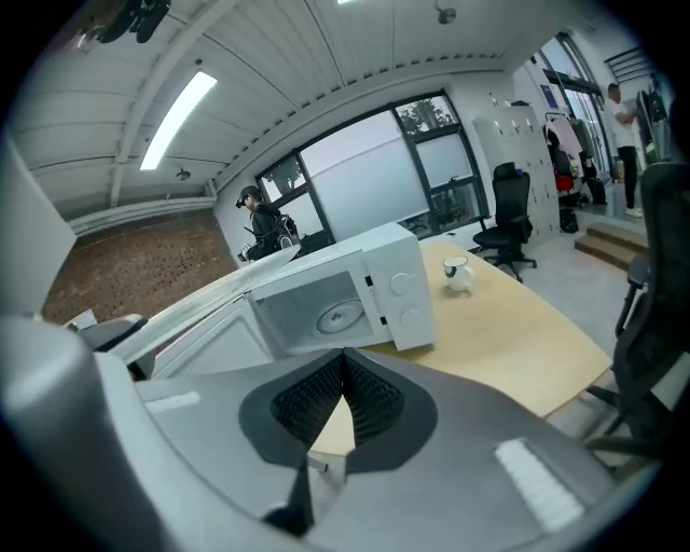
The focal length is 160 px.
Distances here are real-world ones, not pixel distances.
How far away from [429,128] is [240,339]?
3156 millimetres

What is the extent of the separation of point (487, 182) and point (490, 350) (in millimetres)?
2836

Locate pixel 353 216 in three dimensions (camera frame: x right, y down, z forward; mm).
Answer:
(120, -914, 2619)

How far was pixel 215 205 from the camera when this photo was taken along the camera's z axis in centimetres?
276.5

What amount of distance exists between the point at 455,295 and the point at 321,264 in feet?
1.337

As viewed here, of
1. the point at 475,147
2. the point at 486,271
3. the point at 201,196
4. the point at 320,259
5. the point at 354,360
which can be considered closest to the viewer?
the point at 354,360

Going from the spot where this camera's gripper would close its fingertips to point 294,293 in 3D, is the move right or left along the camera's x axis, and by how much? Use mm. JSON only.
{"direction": "left", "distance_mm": 195}

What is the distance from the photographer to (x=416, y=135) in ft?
6.315

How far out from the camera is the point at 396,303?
0.297 metres

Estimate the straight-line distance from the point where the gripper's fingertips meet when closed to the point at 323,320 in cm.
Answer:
45.6

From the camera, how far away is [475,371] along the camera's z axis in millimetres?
229

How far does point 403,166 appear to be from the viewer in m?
2.167

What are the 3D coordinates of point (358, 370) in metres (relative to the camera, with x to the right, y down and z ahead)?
(0.007, 0.058, 0.087)

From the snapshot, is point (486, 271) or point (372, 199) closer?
point (486, 271)

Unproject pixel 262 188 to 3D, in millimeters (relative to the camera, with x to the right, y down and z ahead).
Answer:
(-1611, -1612, 2764)

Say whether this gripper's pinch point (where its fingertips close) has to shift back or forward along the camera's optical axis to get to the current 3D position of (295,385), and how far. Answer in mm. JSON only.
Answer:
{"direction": "back", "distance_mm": 43}

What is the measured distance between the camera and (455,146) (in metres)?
1.847

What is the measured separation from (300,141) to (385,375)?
322.8 centimetres

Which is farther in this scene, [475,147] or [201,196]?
[201,196]

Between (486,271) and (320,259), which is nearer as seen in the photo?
(320,259)

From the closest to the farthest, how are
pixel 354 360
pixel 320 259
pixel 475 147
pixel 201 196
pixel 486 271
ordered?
pixel 354 360 < pixel 320 259 < pixel 486 271 < pixel 475 147 < pixel 201 196

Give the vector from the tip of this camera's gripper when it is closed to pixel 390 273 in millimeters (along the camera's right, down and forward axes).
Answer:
(86, -50, 174)

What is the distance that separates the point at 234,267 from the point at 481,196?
4.803 m

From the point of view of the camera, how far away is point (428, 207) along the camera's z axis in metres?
2.302

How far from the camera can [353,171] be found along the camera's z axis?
2358mm

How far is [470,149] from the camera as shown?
5.762 ft

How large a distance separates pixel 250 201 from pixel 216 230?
92.98 inches
